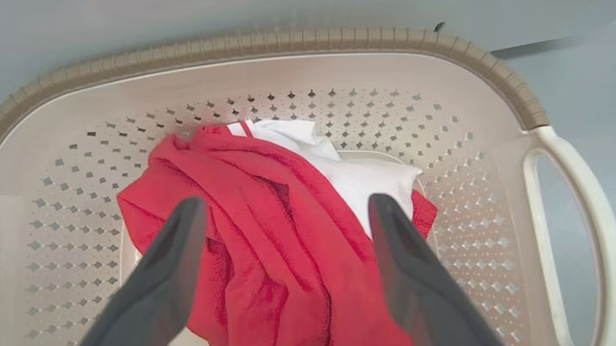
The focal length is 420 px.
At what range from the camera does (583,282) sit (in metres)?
0.355

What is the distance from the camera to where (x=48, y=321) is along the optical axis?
23.7 cm

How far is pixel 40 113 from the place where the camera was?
211 mm

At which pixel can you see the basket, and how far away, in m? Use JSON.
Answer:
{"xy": [248, 43], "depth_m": 0.205}

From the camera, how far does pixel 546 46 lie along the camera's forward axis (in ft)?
1.254

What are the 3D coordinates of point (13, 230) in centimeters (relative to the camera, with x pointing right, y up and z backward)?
(-16.3, -3.2, -21.9)

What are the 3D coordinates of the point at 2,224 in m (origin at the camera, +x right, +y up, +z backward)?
(-0.164, -0.028, -0.212)

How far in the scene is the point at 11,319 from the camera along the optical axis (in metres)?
0.212

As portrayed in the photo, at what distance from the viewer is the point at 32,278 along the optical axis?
23.1 cm

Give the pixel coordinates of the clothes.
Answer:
(283, 296)

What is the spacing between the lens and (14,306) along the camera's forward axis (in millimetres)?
216

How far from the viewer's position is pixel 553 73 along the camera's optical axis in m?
0.380

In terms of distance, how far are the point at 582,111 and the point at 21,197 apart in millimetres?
441
